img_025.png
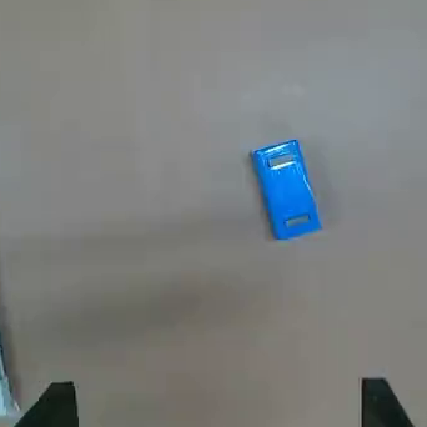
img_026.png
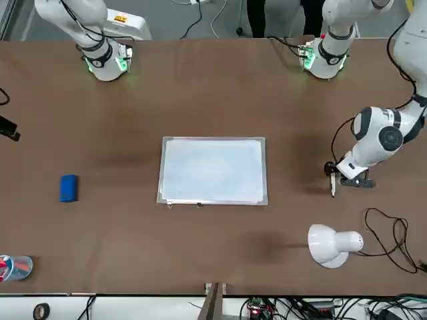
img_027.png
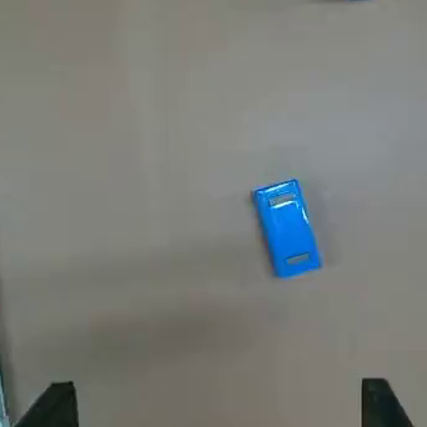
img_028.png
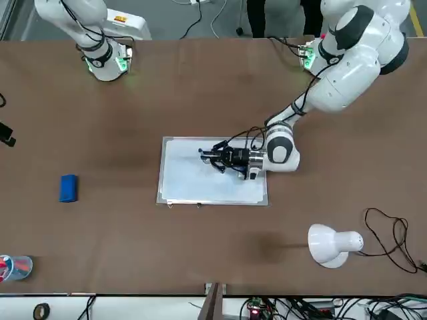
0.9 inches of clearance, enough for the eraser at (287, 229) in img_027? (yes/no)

no

